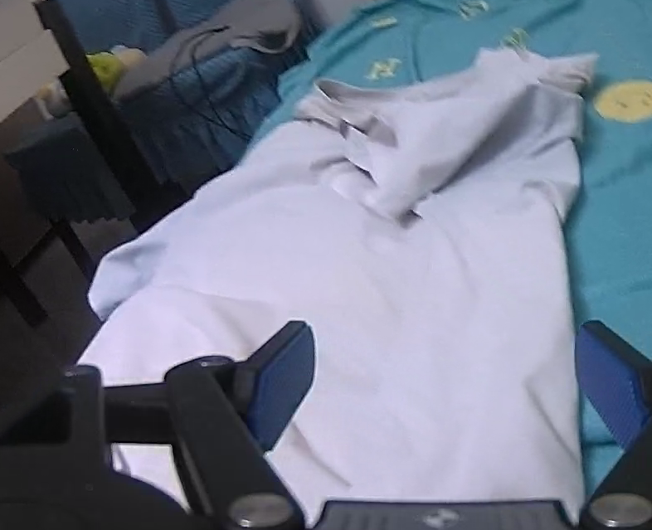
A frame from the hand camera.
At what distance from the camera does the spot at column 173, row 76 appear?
116.4 cm
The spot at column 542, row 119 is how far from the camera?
43.7 cm
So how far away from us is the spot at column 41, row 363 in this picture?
144.6 cm
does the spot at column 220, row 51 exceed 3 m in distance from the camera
No
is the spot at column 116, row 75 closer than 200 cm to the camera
Yes
